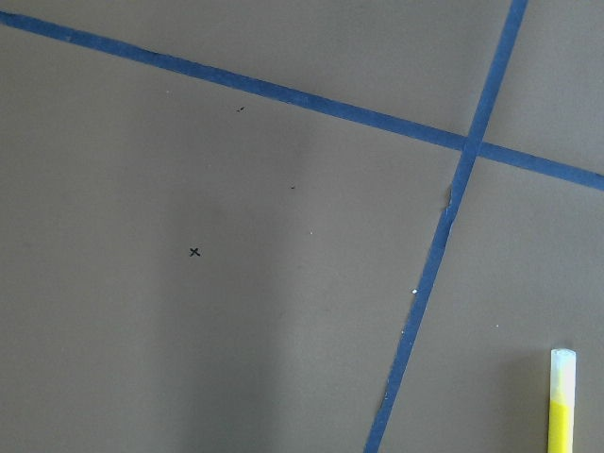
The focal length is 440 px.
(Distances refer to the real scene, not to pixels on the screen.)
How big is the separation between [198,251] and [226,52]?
0.458 feet

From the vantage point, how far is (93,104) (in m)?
0.305

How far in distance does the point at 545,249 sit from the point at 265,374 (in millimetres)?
218

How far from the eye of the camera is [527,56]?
0.941ft

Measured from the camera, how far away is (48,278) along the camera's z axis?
1.059 ft

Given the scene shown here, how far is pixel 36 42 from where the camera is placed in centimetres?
30.2

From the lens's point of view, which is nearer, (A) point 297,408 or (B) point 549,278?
(B) point 549,278

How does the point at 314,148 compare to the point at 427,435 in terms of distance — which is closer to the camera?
the point at 314,148

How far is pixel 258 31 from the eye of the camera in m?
0.294

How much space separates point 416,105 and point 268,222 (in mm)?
129

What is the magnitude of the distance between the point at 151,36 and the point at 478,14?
219 mm

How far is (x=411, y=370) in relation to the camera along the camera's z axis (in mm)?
318

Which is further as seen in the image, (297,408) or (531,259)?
(297,408)

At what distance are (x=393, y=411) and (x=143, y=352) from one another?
190mm

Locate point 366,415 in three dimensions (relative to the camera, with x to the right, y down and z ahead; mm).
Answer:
(47, 142, 324)

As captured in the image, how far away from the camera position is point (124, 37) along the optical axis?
0.299 meters

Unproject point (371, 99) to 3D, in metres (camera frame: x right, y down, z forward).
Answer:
(0.046, -0.085, 0.295)

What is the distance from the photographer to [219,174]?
0.307m

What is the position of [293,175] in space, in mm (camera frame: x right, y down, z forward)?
(-7, -35, 304)

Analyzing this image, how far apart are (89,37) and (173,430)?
0.959 ft

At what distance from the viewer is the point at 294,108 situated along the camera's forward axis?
0.299 metres
